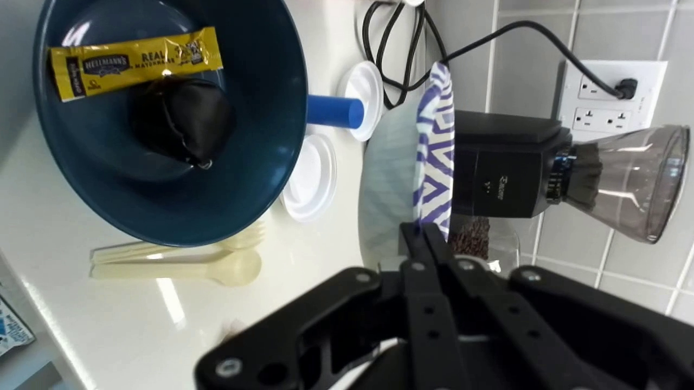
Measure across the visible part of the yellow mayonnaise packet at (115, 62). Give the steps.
Actual size ≈ 10.4 cm
Edges: (54, 75), (217, 41)
Size in pixels = √((217 − 54)² + (75 − 41)²) = 167 px
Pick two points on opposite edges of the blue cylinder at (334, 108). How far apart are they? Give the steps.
Actual size ≈ 2.7 cm
Edges: (333, 126), (336, 97)
Size in pixels = √((336 − 333)² + (126 − 97)²) = 29 px
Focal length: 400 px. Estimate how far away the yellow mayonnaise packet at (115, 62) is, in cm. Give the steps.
Depth = focal length × actual size ÷ size in pixels = 400 × 10.4 ÷ 167 = 24.9 cm
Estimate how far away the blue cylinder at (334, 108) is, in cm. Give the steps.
Depth = focal length × actual size ÷ size in pixels = 400 × 2.7 ÷ 29 = 37.2 cm
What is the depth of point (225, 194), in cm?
28.6
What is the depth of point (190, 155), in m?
0.235
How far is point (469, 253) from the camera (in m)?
0.647
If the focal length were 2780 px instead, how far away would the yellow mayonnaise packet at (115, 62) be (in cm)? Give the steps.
Depth = focal length × actual size ÷ size in pixels = 2780 × 10.4 ÷ 167 = 173.1 cm
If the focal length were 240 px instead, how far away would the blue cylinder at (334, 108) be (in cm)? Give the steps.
Depth = focal length × actual size ÷ size in pixels = 240 × 2.7 ÷ 29 = 22.3 cm
